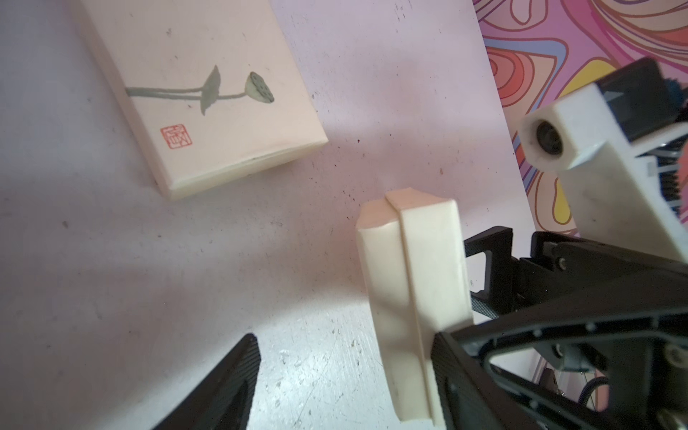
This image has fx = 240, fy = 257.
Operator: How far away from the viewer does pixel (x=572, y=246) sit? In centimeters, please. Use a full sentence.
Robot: In this image, the depth of pixel (x=572, y=246) is roughly 13.4 centimeters.
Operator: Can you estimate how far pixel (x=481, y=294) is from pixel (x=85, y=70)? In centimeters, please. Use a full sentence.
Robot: Measured point to point, pixel (x=85, y=70) and pixel (x=481, y=294) are 27.4 centimeters apart.
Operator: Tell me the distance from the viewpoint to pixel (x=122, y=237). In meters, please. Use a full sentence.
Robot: From where the picture was taken, pixel (x=122, y=237) is about 0.111 meters away.
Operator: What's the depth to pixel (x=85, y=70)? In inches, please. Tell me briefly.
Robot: The distance from the camera to pixel (x=85, y=70) is 4.4 inches.
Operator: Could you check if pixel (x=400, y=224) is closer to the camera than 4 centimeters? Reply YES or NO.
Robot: NO
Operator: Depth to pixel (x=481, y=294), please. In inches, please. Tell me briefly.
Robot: From the lens, pixel (x=481, y=294) is about 7.6 inches away.
